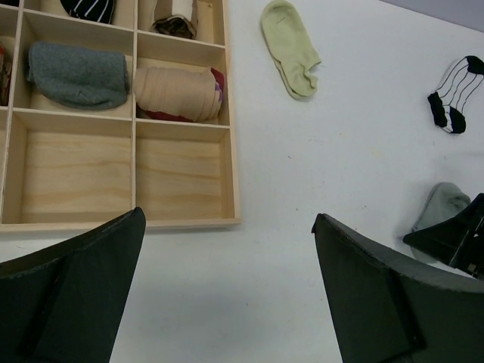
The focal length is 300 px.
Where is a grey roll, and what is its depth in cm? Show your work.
Position in the image: (76, 74)
Edges: (73, 107), (82, 47)
Apparent span = √((82 − 73)² + (107 − 47)²) = 61 px
True span ≈ 6.4 cm
Distance from the camera = focal length × true span ÷ apparent span = 300 × 6.4 ÷ 61 = 31.5 cm
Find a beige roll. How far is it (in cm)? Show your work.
Position in the image: (178, 92)
Edges: (134, 93), (221, 94)
Apparent span = √((221 − 134)² + (94 − 93)²) = 87 px
True span ≈ 9.7 cm
Distance from the camera = focal length × true span ÷ apparent span = 300 × 9.7 ÷ 87 = 33.4 cm
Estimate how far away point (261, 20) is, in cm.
45.2
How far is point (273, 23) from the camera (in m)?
0.458
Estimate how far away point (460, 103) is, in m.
0.598
